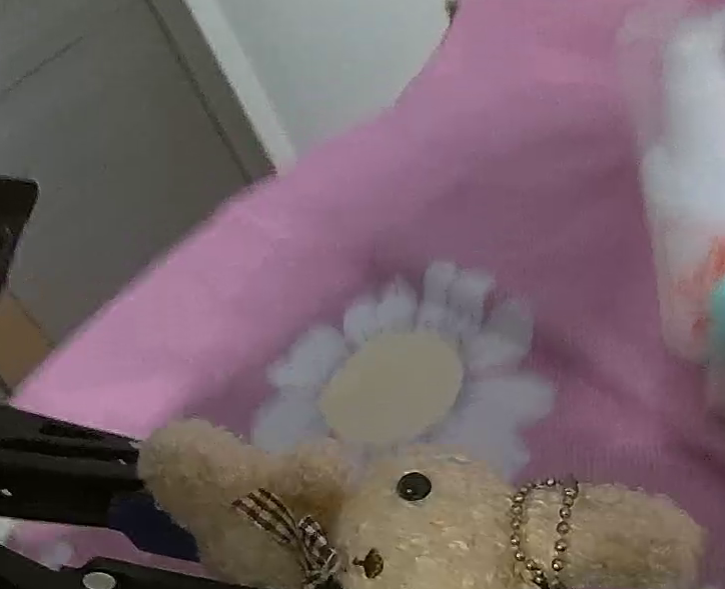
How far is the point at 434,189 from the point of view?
371 millimetres

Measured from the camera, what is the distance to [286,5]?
100.4cm

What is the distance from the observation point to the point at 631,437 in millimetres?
185

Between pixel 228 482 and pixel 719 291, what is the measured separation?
0.454ft

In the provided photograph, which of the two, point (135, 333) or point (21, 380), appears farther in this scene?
point (21, 380)

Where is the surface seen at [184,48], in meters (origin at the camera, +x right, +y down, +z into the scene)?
(-0.408, -0.573, 1.289)

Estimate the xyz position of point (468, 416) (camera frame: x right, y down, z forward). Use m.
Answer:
(0.039, 0.045, 0.223)

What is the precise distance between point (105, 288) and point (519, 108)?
3.851 feet

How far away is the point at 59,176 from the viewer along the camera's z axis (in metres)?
1.24

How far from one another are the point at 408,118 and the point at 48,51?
1043mm

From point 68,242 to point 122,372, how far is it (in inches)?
42.04

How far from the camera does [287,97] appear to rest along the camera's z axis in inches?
51.34

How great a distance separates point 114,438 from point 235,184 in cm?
134.9

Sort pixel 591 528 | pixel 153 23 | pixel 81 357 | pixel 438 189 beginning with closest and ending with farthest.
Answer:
pixel 591 528, pixel 438 189, pixel 81 357, pixel 153 23

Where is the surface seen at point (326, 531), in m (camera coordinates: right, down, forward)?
(-0.008, 0.049, 0.122)

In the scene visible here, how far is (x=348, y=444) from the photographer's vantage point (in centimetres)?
23.8

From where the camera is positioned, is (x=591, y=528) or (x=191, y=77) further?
(x=191, y=77)

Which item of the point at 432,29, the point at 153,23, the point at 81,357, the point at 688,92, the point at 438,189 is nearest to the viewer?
the point at 688,92

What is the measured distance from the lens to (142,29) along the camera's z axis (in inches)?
48.41

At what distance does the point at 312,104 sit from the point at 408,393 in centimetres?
105.8

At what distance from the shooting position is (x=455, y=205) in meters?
0.35

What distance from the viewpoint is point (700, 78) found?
0.15 metres

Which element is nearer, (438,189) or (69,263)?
(438,189)
